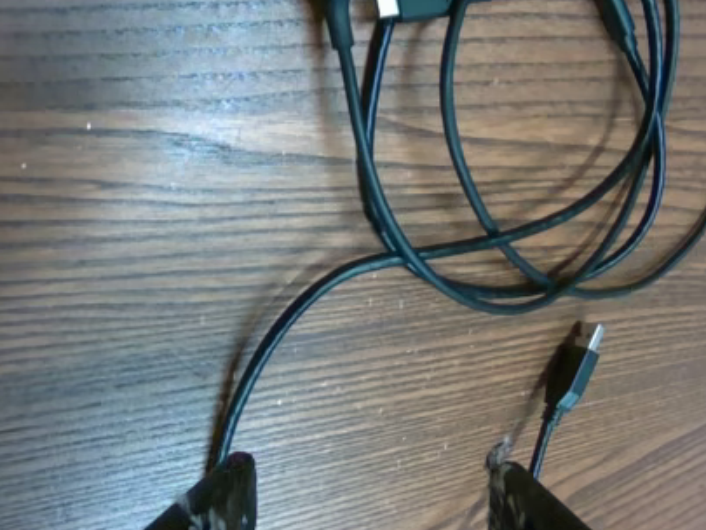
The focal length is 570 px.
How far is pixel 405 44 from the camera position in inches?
7.43

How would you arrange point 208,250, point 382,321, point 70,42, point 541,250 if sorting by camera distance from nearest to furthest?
point 70,42, point 208,250, point 382,321, point 541,250

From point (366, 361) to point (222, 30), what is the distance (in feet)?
0.393

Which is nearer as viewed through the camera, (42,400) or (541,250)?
(42,400)

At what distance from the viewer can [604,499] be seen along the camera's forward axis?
287 millimetres

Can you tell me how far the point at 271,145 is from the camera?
0.179m

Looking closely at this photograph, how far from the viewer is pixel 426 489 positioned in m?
0.236

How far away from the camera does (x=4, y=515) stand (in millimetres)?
171

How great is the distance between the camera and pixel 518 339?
0.238 m

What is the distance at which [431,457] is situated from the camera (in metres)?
0.233

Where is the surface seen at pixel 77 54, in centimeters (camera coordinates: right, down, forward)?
(-7.2, -5.5, 15.4)

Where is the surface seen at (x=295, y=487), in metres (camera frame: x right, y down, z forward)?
(-0.021, 0.083, 0.210)

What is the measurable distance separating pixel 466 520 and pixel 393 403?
0.253 feet

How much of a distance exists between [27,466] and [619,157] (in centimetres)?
24.6

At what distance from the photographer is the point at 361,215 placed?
0.196 metres

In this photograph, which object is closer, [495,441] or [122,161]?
[122,161]

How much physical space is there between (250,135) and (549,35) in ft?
0.392

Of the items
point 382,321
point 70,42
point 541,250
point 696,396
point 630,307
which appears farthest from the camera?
point 696,396

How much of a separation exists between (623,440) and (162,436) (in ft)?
0.742

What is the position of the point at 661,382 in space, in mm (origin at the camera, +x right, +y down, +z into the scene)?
(161, 61, 285)

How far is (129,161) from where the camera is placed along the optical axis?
0.164 m

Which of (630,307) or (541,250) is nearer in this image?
(541,250)

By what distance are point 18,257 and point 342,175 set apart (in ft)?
0.319
